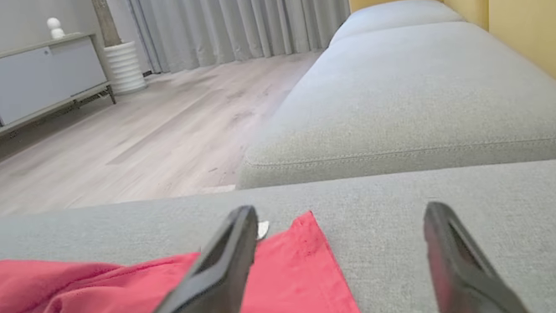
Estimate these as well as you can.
Operator: What is the depth value of the point at <67, 146>?
Robot: 2.33 m.
Operator: Is the point at <53, 180> further away from the camera than the point at <113, 24>?
Robot: No.
Operator: Tell me the distance from the viewpoint to the point at <210, 74>.
Robot: 3.50 m.
